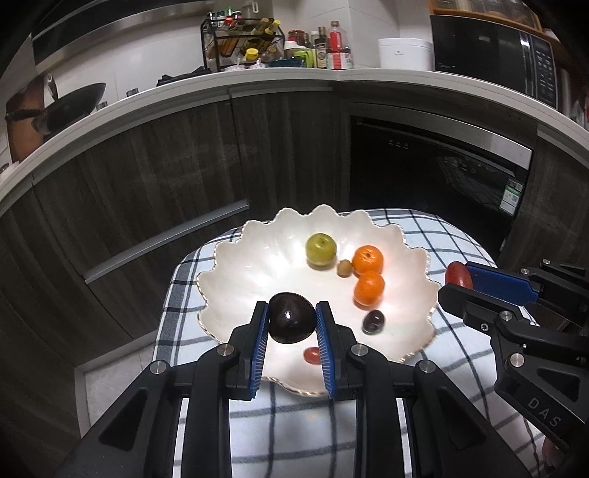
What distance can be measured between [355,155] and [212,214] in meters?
0.53

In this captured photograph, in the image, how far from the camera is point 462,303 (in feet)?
0.32

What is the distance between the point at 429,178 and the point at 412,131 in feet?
0.47

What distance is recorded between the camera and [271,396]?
0.20 meters

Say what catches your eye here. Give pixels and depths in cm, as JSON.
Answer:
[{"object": "dark plum", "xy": [292, 323], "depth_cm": 11.0}, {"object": "bowl", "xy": [236, 272], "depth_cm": 30.3}]

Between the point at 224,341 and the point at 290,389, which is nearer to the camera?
the point at 290,389

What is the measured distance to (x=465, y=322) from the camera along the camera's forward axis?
89mm

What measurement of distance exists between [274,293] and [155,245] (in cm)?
45.6

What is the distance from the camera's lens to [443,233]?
37.9 cm

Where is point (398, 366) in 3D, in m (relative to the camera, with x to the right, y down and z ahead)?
(0.041, 0.044, 0.072)

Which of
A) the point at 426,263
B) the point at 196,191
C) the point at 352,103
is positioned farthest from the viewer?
the point at 352,103

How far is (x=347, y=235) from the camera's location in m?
0.35

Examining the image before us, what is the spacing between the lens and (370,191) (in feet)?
2.50

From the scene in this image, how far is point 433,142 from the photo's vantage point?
1.527 feet

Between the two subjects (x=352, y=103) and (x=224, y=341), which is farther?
(x=352, y=103)

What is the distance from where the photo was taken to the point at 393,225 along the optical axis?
306 millimetres

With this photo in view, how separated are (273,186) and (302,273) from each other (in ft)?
1.46

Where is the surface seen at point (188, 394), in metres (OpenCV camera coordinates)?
(-0.039, 0.054, 0.066)
